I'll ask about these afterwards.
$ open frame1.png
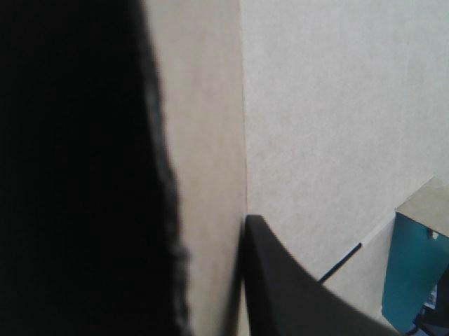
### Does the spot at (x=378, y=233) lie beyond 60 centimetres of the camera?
No

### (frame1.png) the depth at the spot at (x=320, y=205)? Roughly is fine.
About 21 centimetres from the camera.

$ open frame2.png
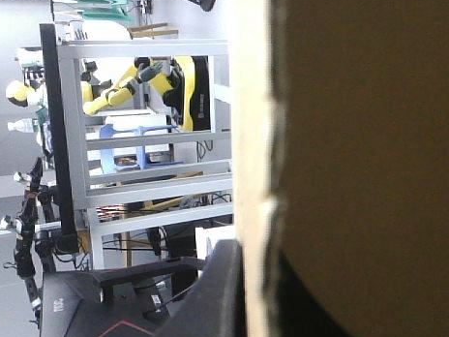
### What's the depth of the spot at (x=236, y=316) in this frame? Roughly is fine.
9 centimetres.

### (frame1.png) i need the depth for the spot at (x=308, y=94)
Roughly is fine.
It's about 17 centimetres away.

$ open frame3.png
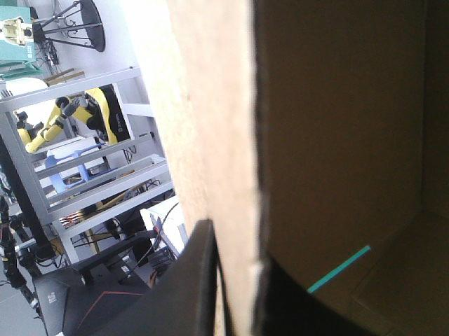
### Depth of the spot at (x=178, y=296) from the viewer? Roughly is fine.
Looks like 7 centimetres.

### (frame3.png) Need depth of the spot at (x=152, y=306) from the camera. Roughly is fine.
Around 7 centimetres.

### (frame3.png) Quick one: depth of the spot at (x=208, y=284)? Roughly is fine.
About 8 centimetres from the camera.

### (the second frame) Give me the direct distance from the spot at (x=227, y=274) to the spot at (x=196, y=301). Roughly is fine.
roughly 1 centimetre

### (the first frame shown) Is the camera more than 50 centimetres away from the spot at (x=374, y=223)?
No

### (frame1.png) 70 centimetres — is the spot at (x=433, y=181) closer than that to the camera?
Yes

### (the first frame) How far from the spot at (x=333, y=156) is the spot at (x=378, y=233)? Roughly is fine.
~13 centimetres

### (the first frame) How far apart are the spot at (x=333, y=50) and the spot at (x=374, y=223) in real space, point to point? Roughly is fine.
Straight line: 17 centimetres.

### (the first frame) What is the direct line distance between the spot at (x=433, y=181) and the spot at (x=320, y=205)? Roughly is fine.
roughly 24 centimetres

